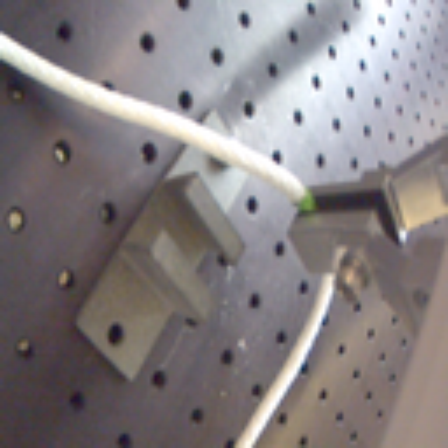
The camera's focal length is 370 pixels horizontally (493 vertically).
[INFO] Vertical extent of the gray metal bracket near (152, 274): 0.029 m
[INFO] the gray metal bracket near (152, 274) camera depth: 0.130 m
